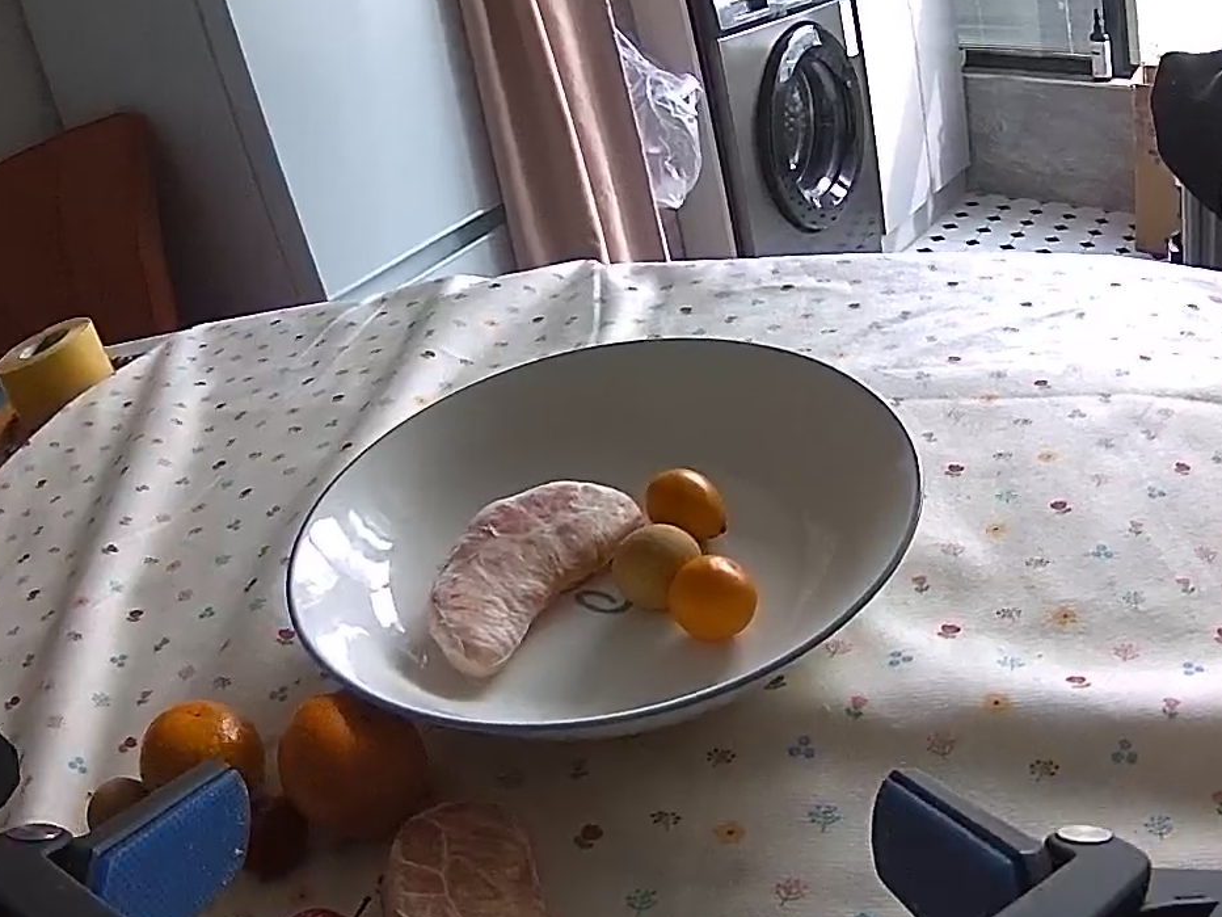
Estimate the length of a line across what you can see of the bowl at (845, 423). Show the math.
Actual span: about 20.2 cm
Edges: (292, 619), (918, 462)
Span in the image = sqrt((918 - 292)^2 + (619 - 462)^2) = 645 px
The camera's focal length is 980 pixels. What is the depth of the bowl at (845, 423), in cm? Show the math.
Depth = focal length * actual span / span in the image = 980 * 20.2 / 645 = 30.7 cm
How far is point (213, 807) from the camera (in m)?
0.120
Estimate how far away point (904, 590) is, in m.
0.300
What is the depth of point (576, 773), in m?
0.272
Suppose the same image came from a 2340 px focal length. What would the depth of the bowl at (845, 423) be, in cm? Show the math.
Depth = focal length * actual span / span in the image = 2340 * 20.2 / 645 = 73.3 cm
